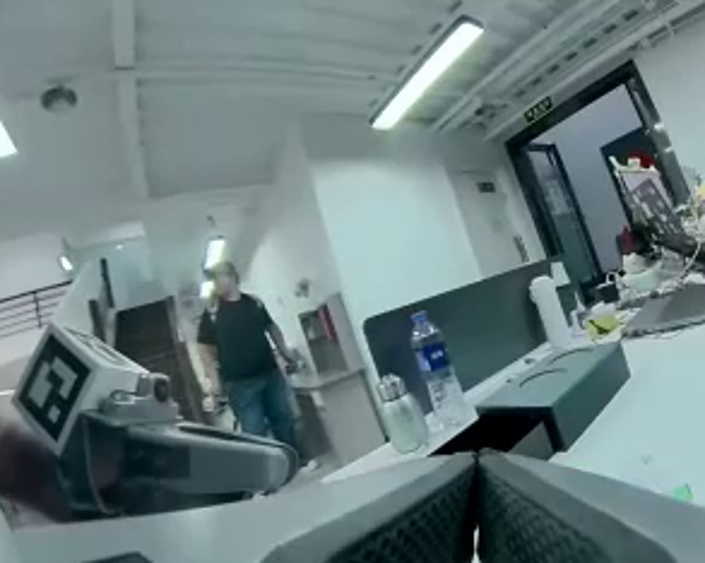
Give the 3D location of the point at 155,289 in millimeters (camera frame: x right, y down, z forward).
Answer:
(-2316, 104, 4335)

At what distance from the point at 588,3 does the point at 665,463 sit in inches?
124.05

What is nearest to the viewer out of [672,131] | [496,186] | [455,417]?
[455,417]

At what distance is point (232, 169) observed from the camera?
3671mm

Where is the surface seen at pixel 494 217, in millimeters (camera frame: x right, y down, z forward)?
(1556, -725, 3811)

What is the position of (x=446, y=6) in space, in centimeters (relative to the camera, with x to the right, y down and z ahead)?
(52.7, -194.8, 213.5)

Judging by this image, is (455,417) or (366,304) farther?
(366,304)

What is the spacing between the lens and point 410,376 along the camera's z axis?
71.3cm

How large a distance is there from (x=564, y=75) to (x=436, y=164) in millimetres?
1660

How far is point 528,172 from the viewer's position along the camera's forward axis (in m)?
3.939

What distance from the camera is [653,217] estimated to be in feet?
3.353

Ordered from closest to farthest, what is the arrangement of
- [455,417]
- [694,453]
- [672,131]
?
[694,453] < [455,417] < [672,131]

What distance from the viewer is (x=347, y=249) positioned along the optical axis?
118.48 inches

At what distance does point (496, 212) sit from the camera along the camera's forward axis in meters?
3.851

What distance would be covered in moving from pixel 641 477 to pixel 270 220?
12.958 feet

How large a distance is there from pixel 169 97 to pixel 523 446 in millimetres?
3010

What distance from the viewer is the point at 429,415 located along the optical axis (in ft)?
2.319

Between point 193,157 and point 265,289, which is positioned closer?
point 193,157

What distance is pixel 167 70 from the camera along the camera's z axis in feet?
7.347

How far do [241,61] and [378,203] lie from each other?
1.563 m

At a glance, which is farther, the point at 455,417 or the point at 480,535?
the point at 455,417

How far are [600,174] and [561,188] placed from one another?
539mm

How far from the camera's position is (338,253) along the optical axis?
2968mm
